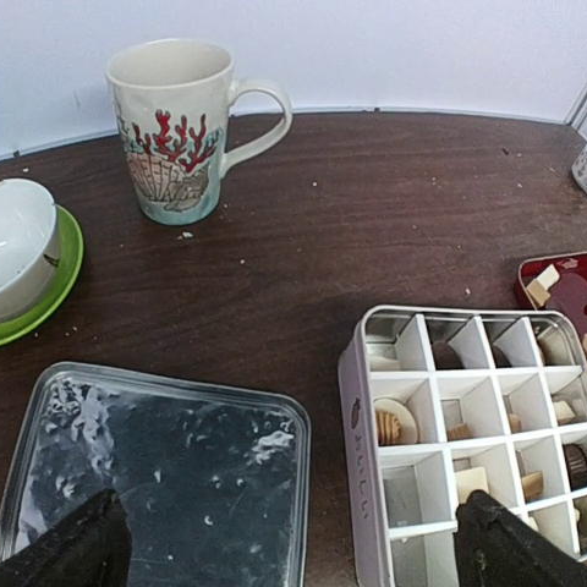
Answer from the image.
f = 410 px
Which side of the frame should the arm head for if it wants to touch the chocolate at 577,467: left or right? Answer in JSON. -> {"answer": "right"}
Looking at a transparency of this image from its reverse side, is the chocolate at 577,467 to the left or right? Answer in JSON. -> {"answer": "left"}
